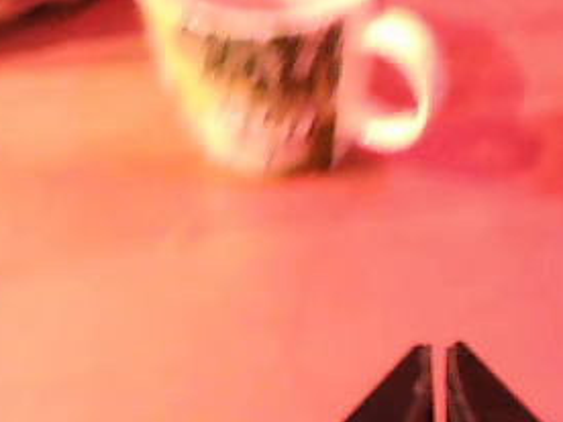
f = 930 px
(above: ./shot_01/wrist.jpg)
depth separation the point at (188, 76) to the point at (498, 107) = 5.6 cm.
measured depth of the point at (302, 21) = 26.9 cm.
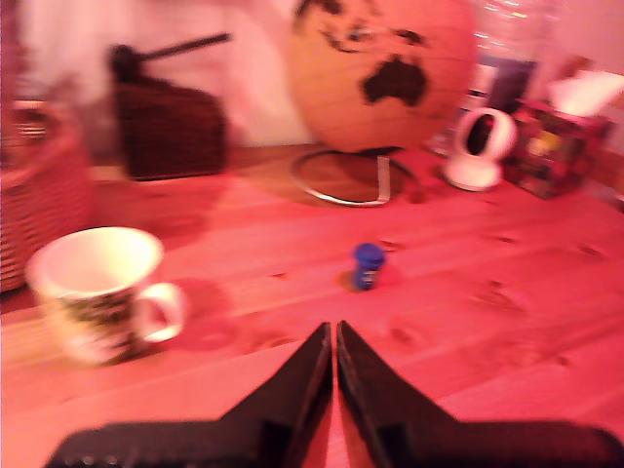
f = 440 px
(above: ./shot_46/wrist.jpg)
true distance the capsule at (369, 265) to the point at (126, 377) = 23.0 cm.
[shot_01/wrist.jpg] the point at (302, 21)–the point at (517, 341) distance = 12.1 cm.
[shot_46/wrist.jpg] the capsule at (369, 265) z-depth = 42.9 cm.
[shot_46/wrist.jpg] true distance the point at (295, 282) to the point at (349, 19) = 27.9 cm.
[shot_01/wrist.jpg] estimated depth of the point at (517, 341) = 29.1 cm.
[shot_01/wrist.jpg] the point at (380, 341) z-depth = 29.3 cm.
